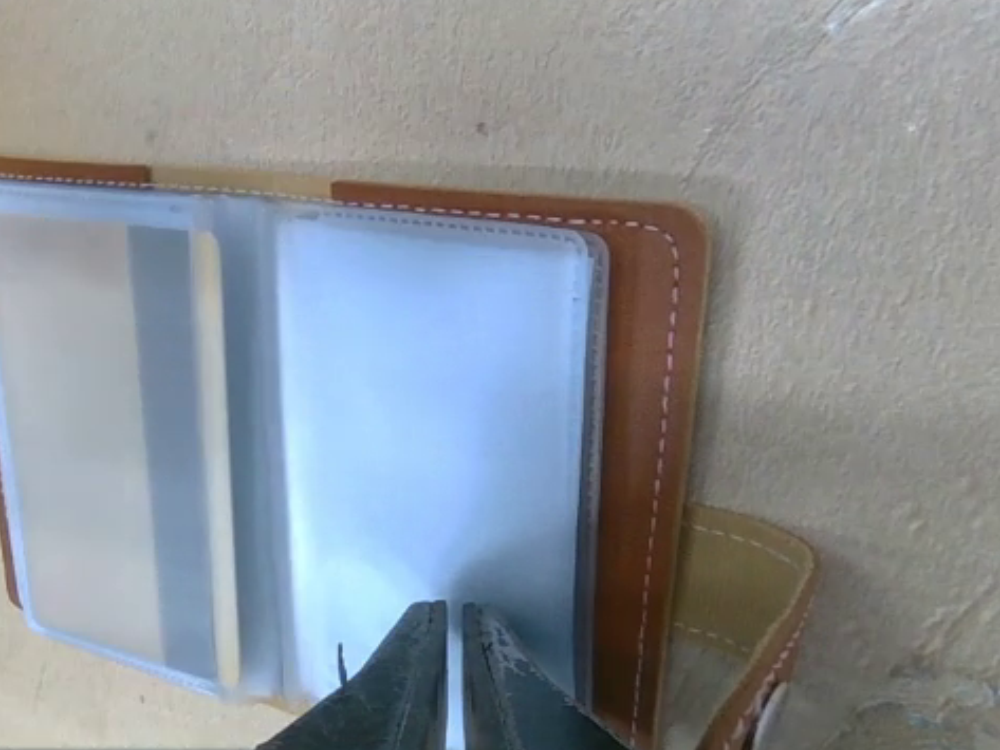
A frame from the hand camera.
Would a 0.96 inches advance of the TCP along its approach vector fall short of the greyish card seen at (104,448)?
Yep.
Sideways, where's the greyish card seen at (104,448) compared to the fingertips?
Left by 6.6 centimetres.
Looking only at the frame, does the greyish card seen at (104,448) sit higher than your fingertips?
Yep.
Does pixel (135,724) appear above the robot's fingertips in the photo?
Nope.
